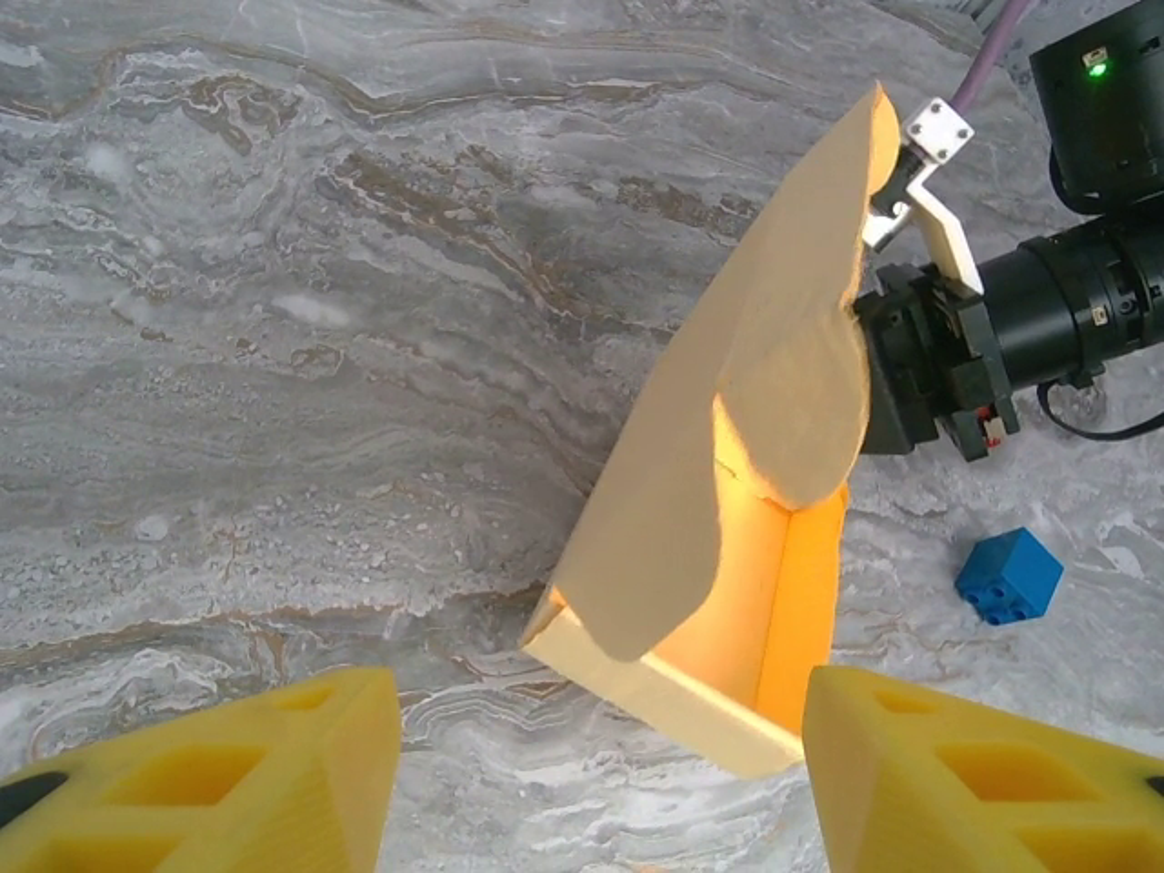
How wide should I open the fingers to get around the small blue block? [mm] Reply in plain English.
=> About 50 millimetres, judging by the image.
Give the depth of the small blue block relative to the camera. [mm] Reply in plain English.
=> I'd estimate 368 millimetres.
